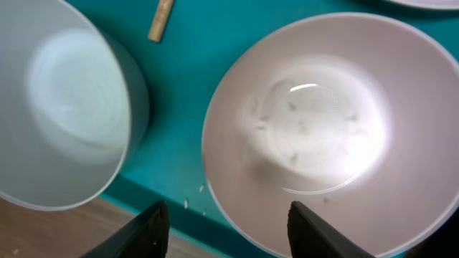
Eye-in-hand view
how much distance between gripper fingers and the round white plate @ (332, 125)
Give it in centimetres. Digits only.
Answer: 8.5
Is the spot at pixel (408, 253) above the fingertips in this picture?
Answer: no
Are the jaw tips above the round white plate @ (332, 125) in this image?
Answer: no
